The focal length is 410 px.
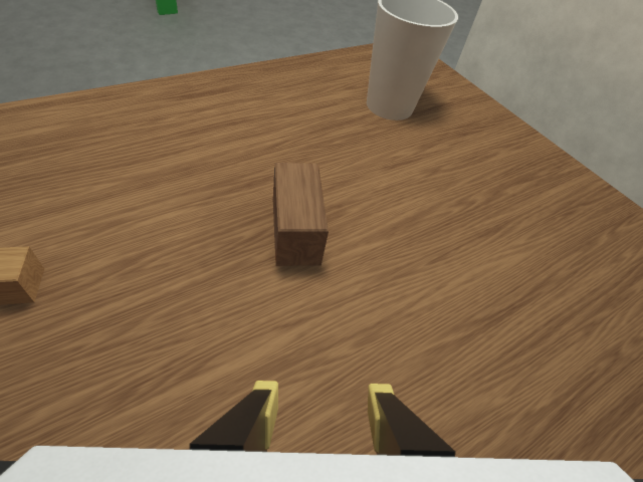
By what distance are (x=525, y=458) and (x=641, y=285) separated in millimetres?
215

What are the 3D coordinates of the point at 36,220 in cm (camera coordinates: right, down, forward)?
(-22.8, -1.7, 32.6)

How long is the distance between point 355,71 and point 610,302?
397 millimetres

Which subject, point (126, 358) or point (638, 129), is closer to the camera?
point (126, 358)

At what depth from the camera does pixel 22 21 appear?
1.943 m

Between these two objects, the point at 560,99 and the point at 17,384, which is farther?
the point at 560,99

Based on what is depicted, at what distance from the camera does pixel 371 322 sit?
306 mm

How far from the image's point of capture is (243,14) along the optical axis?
90.53 inches

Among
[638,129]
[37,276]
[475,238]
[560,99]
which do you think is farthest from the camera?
[560,99]

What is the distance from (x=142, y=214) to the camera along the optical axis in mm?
344

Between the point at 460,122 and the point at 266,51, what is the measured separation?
1819mm

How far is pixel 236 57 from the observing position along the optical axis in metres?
1.987

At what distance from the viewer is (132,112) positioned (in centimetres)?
42.8

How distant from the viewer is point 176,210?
0.352 meters

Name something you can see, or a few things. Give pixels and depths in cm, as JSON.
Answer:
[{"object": "block", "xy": [298, 215], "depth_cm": 30.4}, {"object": "cup", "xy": [406, 53], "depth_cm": 41.3}]

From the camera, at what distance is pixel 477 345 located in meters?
0.306

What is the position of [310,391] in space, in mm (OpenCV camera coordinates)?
(-7, 99, 268)

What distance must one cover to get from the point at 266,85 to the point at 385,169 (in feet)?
0.621
